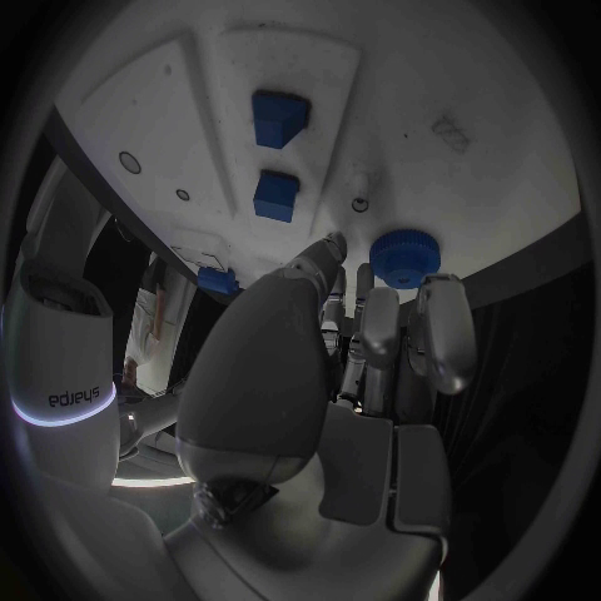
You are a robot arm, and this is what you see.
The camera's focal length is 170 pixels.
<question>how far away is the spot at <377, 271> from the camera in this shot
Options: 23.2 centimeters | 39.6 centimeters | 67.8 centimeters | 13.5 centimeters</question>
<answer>13.5 centimeters</answer>
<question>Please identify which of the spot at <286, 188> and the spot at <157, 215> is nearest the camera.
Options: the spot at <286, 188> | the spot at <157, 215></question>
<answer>the spot at <286, 188></answer>
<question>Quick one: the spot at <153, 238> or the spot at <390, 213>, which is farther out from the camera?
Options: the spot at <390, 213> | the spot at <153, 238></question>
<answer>the spot at <153, 238></answer>
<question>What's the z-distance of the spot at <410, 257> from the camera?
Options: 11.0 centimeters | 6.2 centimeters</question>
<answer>11.0 centimeters</answer>
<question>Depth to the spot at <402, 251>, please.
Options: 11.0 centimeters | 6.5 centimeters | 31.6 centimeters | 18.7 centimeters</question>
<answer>11.0 centimeters</answer>
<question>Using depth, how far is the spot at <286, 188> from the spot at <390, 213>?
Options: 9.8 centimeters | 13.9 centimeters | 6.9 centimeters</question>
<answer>6.9 centimeters</answer>
